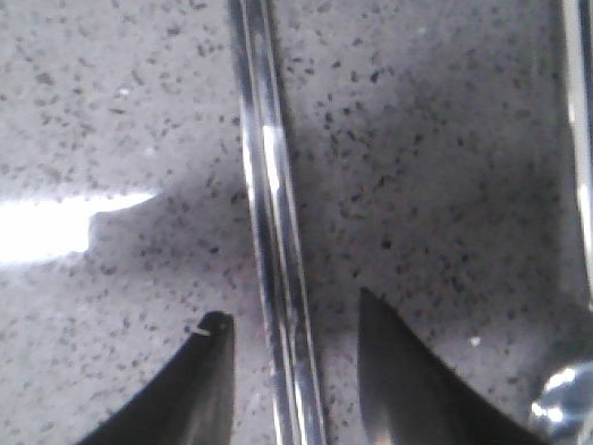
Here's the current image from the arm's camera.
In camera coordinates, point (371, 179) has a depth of 13.7 cm.
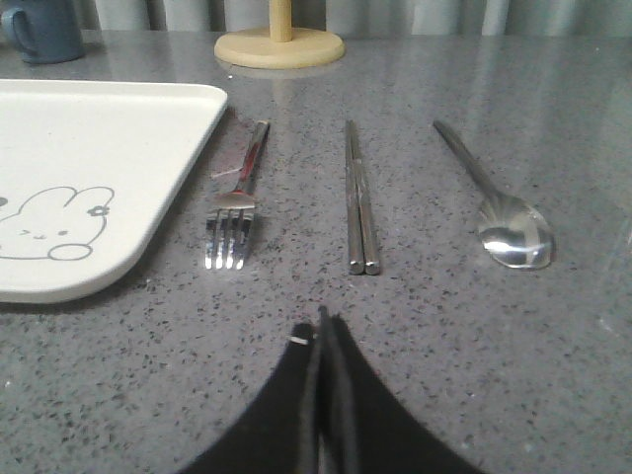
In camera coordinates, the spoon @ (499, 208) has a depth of 27.4 cm.
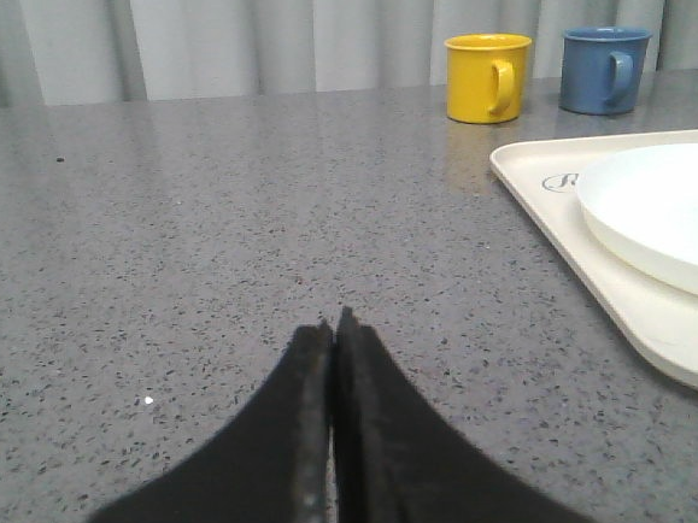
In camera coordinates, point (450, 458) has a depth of 7.1 cm.
